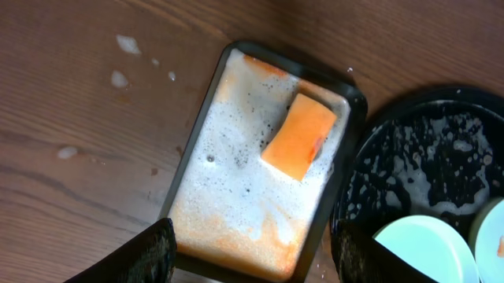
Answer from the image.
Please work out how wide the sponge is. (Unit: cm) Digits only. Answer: 5.4
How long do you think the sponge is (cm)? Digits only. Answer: 9.5
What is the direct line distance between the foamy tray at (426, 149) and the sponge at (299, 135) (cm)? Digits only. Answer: 19.3
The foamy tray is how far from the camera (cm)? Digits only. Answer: 35.3
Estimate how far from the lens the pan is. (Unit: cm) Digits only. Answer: 32.0
